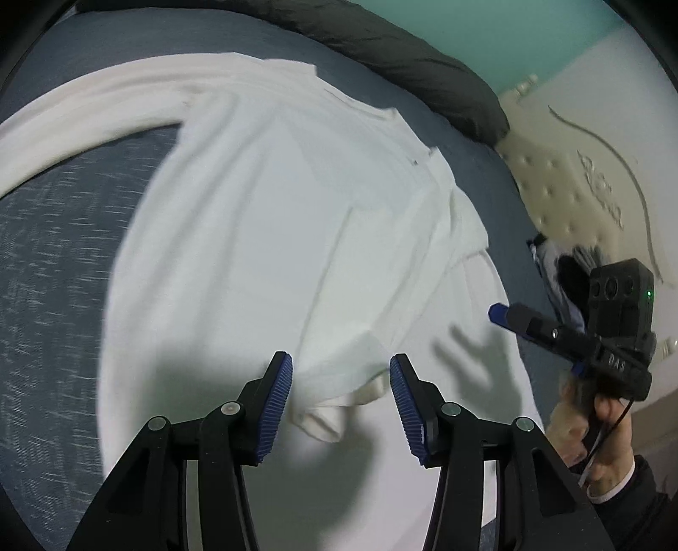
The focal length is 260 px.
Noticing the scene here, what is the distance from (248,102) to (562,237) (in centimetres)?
107.0

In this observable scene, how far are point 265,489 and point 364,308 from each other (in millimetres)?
130

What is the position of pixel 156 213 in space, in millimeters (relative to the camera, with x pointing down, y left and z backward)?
(-44, 109, -123)

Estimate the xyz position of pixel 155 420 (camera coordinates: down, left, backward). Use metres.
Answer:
(0.042, 0.060, -0.061)

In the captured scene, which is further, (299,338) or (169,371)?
(299,338)

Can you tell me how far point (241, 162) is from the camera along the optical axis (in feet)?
0.562

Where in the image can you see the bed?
(55,262)

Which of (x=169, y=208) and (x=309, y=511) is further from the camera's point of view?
(x=169, y=208)

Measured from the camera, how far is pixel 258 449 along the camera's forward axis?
62mm

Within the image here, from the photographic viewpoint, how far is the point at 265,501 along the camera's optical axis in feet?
0.305

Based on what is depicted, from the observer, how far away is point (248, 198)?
0.163 metres

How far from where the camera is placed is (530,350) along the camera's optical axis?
32.5 centimetres

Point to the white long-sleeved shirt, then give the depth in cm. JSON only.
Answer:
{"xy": [271, 220], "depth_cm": 16.7}

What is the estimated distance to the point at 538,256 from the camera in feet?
1.964

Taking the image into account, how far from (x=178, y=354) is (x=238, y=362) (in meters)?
0.031

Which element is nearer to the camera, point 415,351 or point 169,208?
point 169,208

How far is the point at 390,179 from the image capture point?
0.921 feet

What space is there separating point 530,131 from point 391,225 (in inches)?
48.30

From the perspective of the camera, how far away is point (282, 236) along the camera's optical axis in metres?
0.166
